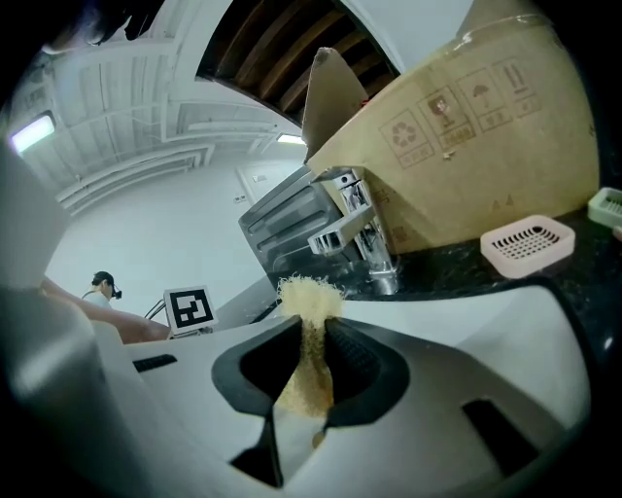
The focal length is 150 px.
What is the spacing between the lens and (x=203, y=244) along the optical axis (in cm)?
175.1

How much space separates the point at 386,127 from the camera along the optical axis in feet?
0.506

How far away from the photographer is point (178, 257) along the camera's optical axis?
1497 mm

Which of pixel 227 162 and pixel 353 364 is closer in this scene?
pixel 353 364

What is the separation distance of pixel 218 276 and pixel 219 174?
5.409ft

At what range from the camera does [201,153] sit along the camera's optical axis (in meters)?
1.618

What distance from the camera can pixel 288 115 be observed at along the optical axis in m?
1.375

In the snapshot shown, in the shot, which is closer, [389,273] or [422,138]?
[422,138]

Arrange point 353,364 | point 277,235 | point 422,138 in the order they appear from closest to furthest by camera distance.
point 353,364, point 422,138, point 277,235

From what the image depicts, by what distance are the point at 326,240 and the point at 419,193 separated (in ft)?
0.566

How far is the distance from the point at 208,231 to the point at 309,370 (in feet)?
7.547

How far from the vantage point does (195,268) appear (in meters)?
1.622

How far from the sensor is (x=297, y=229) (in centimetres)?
55.6

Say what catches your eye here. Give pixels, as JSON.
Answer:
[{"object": "cardboard box", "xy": [466, 127]}]

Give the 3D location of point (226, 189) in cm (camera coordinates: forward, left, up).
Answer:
(211.7, 140.2, 94.3)

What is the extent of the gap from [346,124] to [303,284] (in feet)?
0.758

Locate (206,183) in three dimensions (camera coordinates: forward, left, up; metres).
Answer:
(1.908, 1.665, 0.996)

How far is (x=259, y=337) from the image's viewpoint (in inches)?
2.65
